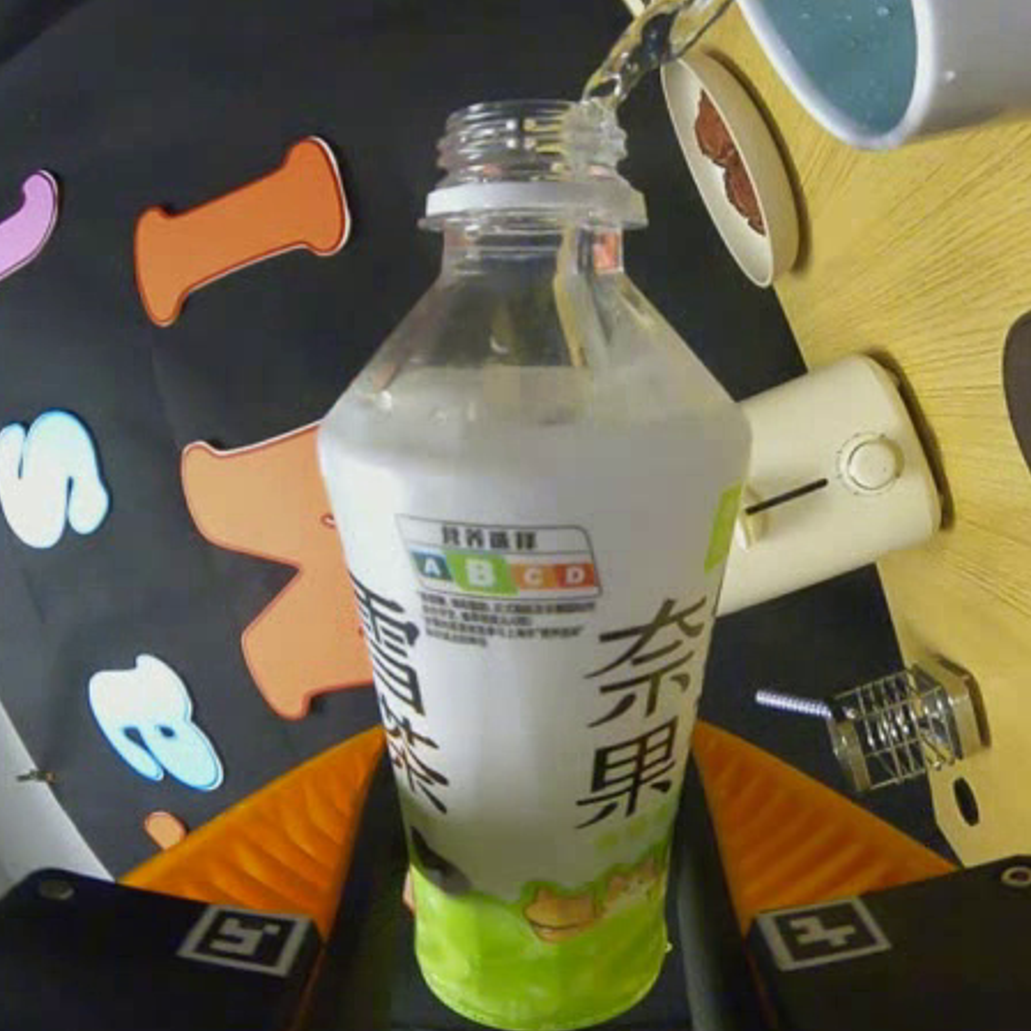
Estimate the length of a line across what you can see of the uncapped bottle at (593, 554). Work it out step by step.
True span ≈ 5.0 cm
Endpoints: (356, 602), (735, 526)
Apparent span = √((735 - 356)² + (602 - 526)²) = 387 px
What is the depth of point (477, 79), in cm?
72.1
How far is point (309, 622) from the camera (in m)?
0.744
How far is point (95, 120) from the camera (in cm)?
85.0
